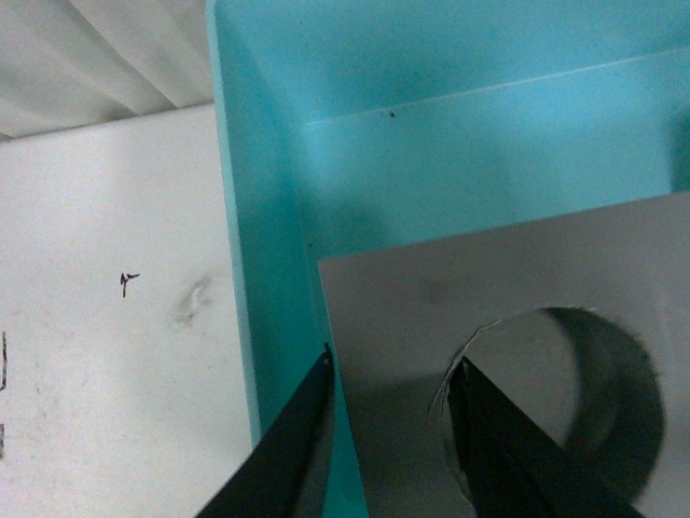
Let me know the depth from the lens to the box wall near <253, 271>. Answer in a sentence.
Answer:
It's 15.0 centimeters away.
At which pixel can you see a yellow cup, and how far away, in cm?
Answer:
No yellow cup in view, so I can't say.
